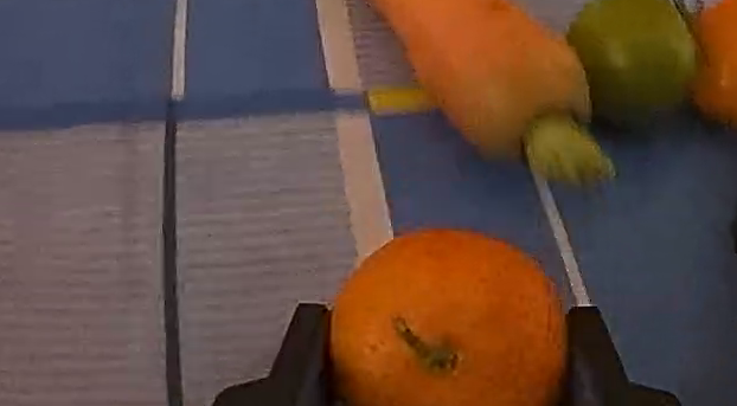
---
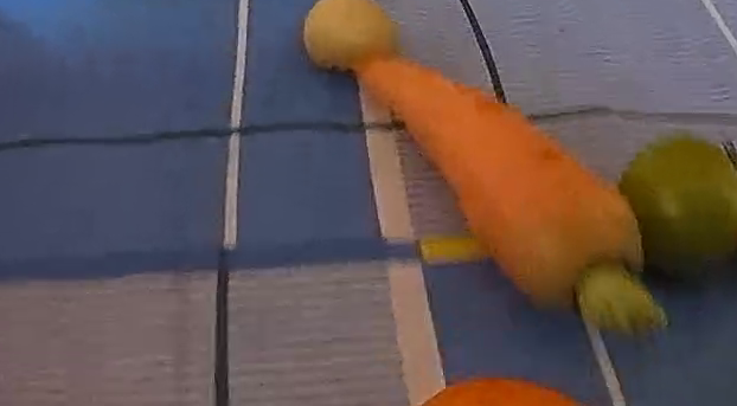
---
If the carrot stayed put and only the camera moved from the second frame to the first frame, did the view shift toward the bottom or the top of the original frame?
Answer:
the bottom
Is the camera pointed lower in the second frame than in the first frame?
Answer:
no
